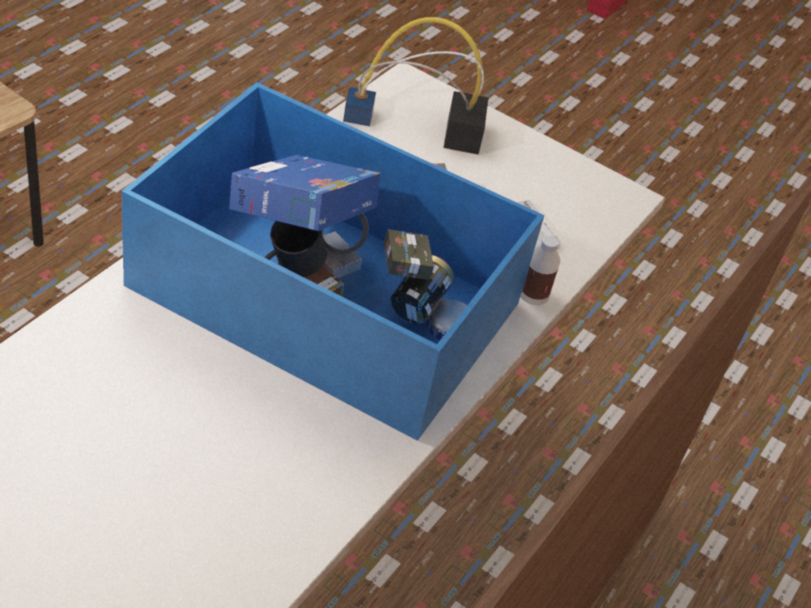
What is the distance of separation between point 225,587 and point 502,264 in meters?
0.69

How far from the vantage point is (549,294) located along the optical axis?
232.5 centimetres

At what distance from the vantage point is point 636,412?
1.88 metres

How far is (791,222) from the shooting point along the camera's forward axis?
7.700ft

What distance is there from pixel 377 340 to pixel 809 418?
6.259 feet

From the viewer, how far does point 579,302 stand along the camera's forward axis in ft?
11.96

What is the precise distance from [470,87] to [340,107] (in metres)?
1.74

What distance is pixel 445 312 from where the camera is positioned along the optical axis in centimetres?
222.7

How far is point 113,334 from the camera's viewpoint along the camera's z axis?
212.5 centimetres

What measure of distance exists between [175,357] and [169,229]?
0.22 m

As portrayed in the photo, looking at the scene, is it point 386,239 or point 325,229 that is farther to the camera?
point 325,229

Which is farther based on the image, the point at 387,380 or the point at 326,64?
the point at 326,64

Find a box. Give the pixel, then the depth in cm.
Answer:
(408,254), 216.2 cm

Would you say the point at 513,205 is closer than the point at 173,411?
No

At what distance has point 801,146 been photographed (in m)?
4.38

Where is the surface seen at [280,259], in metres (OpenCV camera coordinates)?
(-0.215, -0.077, 2.148)

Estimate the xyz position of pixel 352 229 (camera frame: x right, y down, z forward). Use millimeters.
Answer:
(-103, -144, 2401)

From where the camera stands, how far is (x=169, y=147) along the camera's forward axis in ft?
12.70
